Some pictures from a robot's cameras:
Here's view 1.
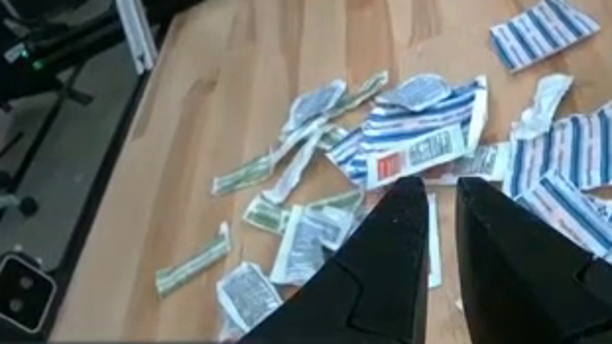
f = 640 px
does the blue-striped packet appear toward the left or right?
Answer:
right
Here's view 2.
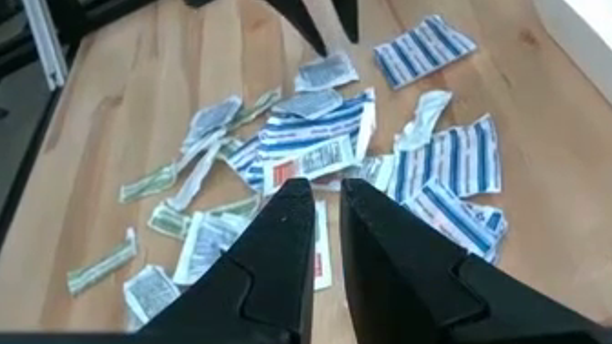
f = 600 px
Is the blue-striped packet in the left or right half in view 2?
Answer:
right
